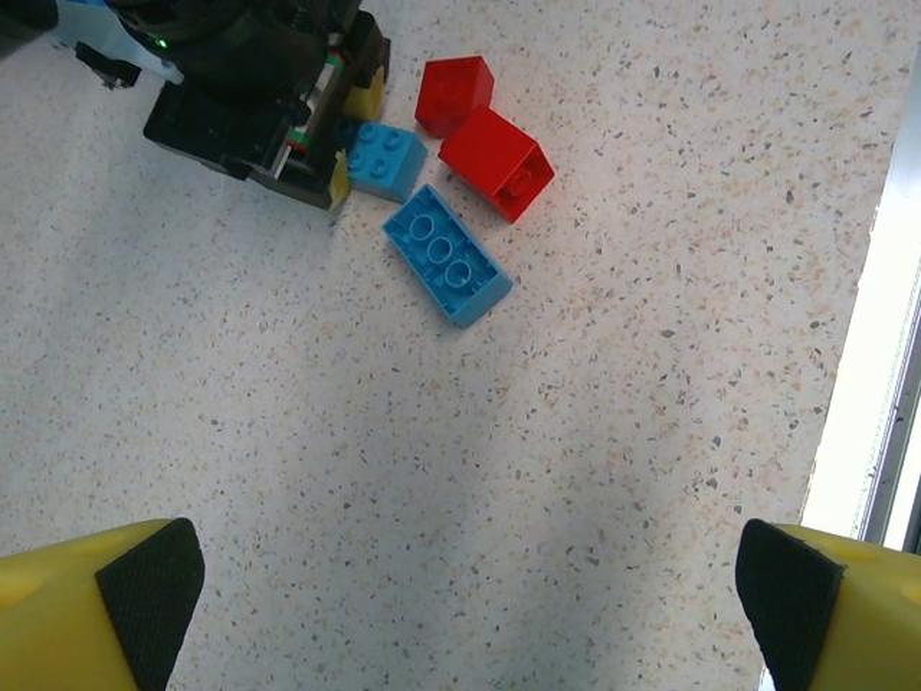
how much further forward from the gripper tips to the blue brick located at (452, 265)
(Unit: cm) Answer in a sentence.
I'd say 18.0 cm.
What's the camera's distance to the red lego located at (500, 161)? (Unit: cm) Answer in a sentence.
It's about 24.8 cm away.
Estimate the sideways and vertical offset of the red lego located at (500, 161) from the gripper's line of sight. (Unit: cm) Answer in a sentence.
That's 1.3 cm right and 3.2 cm up.
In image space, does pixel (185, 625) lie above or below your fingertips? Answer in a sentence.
In the image, pixel (185, 625) is below the fingertips.
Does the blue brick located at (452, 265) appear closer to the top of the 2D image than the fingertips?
Yes.
